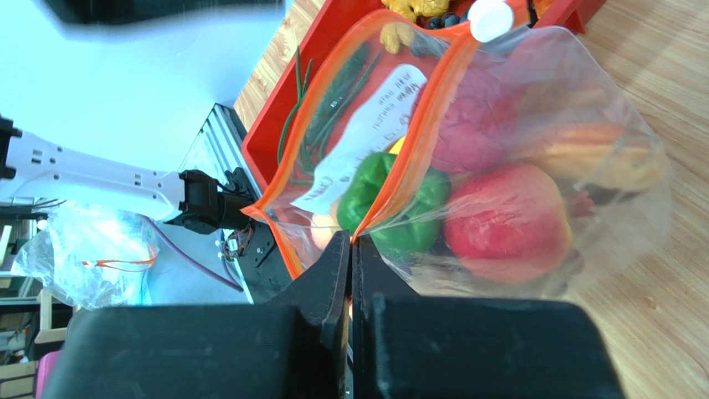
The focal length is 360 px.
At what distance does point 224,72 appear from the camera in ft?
2.478

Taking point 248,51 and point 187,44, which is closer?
point 187,44

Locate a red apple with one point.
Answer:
[508, 220]

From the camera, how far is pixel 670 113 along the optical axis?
287 mm

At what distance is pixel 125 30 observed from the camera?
2.023 ft

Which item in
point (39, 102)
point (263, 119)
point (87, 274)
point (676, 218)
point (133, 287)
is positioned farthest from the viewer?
point (133, 287)

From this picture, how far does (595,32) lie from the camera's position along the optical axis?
33.1 centimetres

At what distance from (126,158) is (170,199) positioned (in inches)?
16.45

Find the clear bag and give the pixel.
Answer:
[582, 108]

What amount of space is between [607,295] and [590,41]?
0.761ft

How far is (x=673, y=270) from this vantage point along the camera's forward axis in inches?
10.69

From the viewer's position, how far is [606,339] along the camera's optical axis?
0.958ft

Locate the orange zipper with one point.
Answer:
(414, 142)

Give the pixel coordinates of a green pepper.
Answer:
[362,188]

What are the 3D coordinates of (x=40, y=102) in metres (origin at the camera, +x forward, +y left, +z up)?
(0.645, 0.565, 0.174)

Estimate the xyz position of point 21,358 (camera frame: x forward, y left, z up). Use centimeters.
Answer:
(285.6, 264.3, -129.3)

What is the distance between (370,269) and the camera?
0.330 feet

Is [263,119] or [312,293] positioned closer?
[312,293]

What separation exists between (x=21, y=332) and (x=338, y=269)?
14.019 feet

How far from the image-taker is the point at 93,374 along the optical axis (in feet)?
0.100

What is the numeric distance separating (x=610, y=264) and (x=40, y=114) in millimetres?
898
